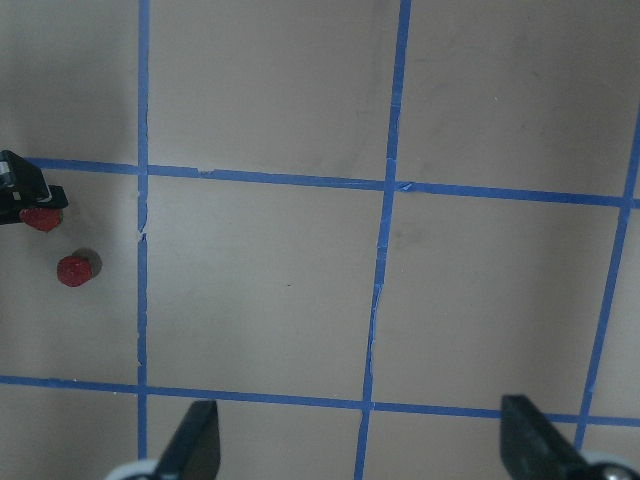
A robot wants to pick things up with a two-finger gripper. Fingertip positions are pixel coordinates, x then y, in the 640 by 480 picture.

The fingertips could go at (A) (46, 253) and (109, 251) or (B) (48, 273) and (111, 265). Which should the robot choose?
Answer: B

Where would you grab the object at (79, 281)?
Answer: [[66, 245], [91, 291]]

